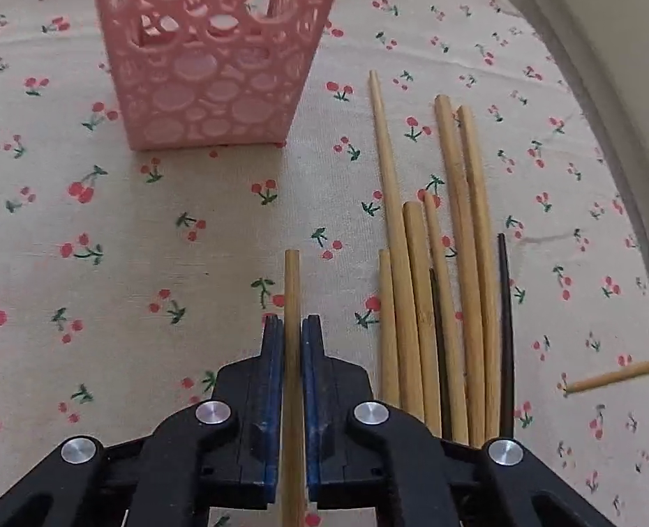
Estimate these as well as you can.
### distance from the spot at 269,369 to the pale bamboo chopstick seen at 292,286?
58 mm

### Compared with the upright pink perforated plastic basket seen at 219,14, is the pale bamboo chopstick seen at 292,286 closer to the camera? Answer yes or no.
no

### What's the range from the camera to the spot at 495,390?
167 mm

### Give me the depth of the spot at 455,176.
197 mm

### Assess if the spot at 269,369 is at a larger distance from the camera than the spot at 39,190. Answer yes or no.
no

